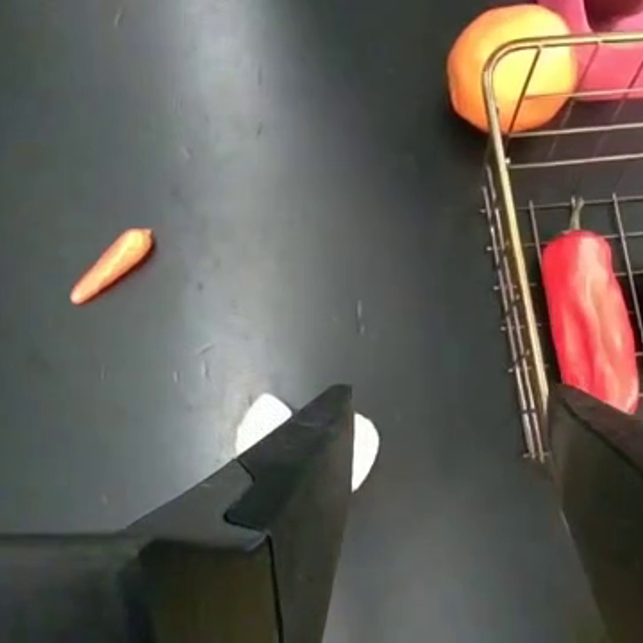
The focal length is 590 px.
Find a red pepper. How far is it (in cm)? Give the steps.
Location: (588, 318)
Endpoints: (548, 316), (624, 301)
Size in pixels = √((624 − 548)² + (316 − 301)²) = 77 px
True size ≈ 4.3 cm
Depth = focal length × true size ÷ size in pixels = 590 × 4.3 ÷ 77 = 32.9 cm
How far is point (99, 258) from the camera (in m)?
0.337
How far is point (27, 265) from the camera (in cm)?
33.2
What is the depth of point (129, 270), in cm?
33.7
